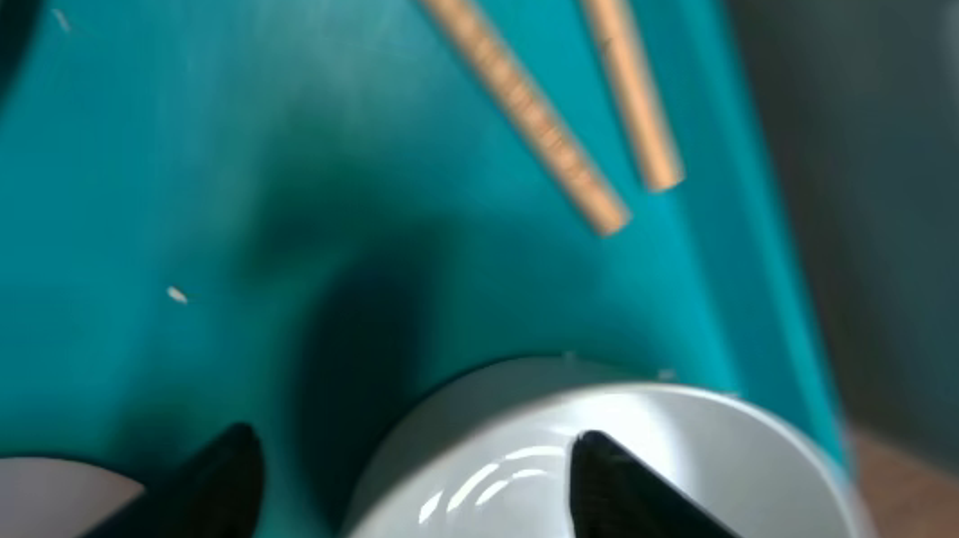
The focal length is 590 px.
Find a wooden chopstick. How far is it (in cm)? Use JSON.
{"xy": [623, 49], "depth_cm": 14.0}
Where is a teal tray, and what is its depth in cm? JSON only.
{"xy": [234, 141], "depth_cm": 13.8}
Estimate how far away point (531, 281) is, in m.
0.152
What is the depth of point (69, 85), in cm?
13.2
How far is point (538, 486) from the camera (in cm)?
15.7
